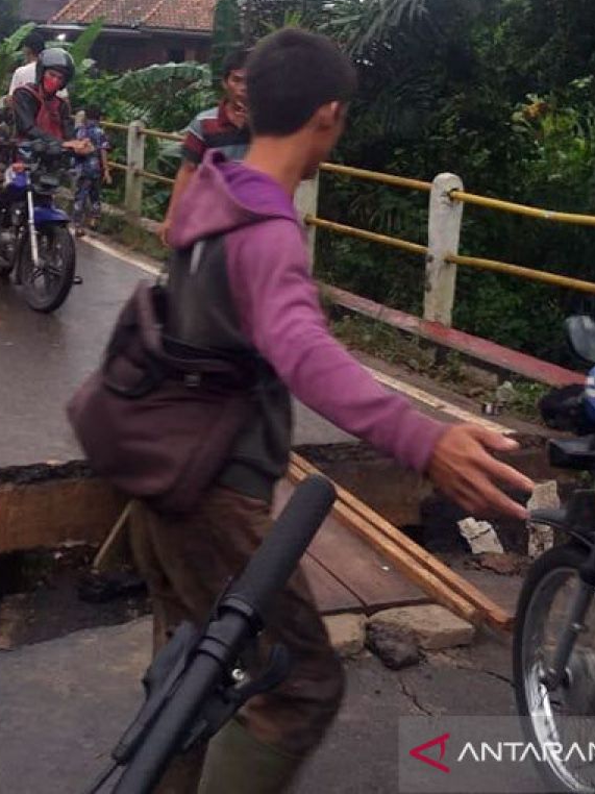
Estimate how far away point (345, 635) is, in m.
4.316
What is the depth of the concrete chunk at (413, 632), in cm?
436.7
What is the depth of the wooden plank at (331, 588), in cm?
457.8
